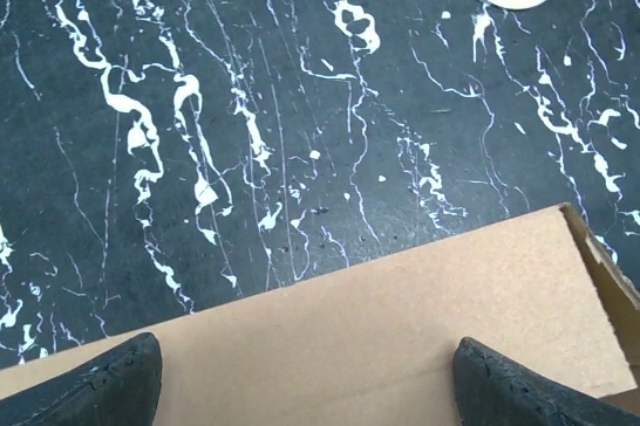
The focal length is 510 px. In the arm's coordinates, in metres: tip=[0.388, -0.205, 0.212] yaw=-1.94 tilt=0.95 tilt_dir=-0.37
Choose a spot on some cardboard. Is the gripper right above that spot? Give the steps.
Cardboard: at (307, 419)
Where the gripper would land: (306, 337)
Error right in the image ≈ 0.000 m
Error up in the image ≈ -0.025 m
Image right, in the arm's axes = (cos(yaw), sin(yaw)) = (cos(-1.94), sin(-1.94)) = (-0.361, -0.933)
Image up, in the arm's axes = (-sin(yaw), cos(yaw)) = (0.933, -0.361)
Move = error right × image right + error up × image up = 0.000 × (-0.361, -0.933) + (-0.025) × (0.933, -0.361) = (-0.023, 0.009) m
Goal = tip + move = (0.388, -0.205) + (-0.023, 0.009) = (0.365, -0.196) m
Length of the move = √((-0.023)² + 0.009²) = 0.025 m
Lined up (within 0.02 m)? 0.025 ≥ 0.02, so no
